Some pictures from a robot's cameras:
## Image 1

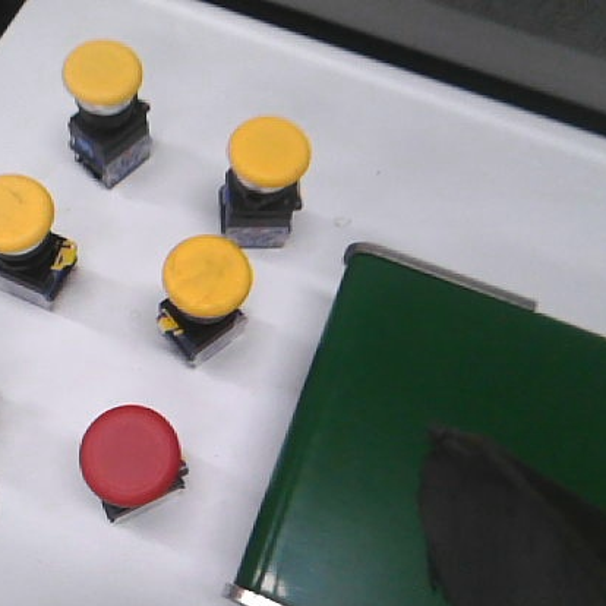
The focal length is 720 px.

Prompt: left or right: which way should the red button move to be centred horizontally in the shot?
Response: Right.

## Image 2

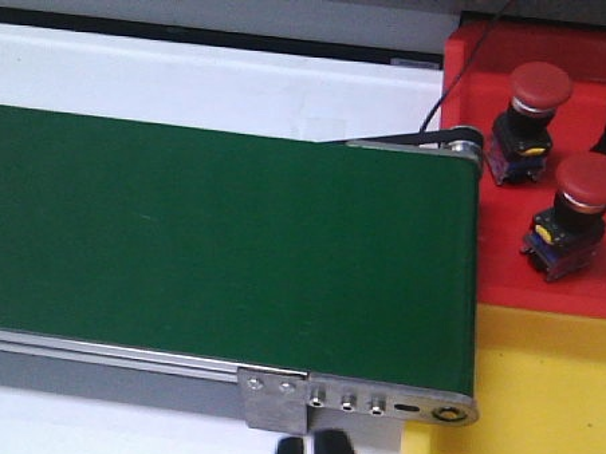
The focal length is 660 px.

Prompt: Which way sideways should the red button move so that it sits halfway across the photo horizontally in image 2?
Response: Left.

